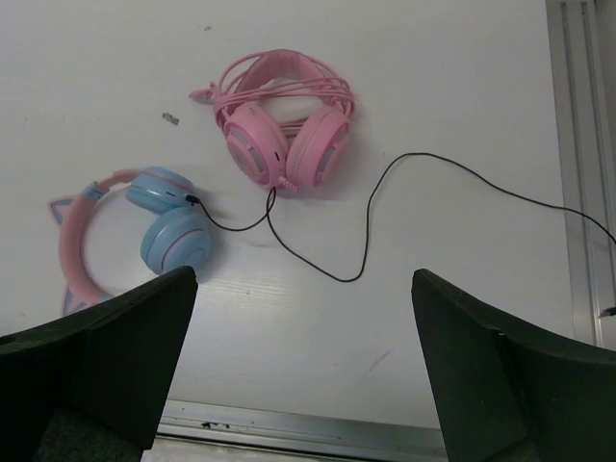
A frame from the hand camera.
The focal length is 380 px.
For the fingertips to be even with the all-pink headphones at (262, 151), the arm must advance 26.2 cm.
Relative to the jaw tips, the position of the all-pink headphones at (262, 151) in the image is higher.
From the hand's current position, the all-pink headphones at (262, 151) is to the left.
